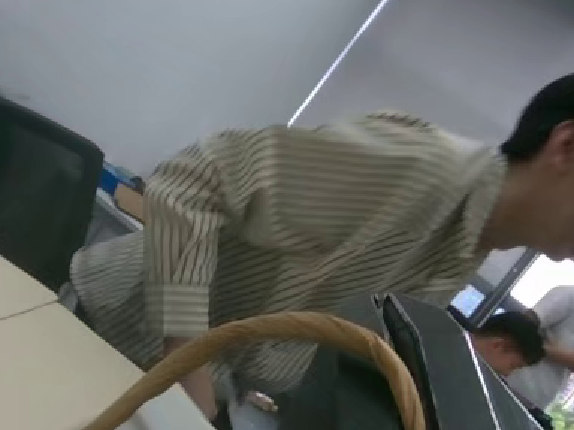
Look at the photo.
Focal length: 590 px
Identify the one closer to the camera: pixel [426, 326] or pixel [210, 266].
pixel [426, 326]

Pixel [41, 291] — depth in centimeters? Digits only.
69.6

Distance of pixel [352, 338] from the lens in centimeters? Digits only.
6.9

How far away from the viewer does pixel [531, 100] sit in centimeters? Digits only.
77.5

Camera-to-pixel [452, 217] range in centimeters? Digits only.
70.1

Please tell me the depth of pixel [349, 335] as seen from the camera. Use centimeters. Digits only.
7.0

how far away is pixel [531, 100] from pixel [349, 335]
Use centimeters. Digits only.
79.0

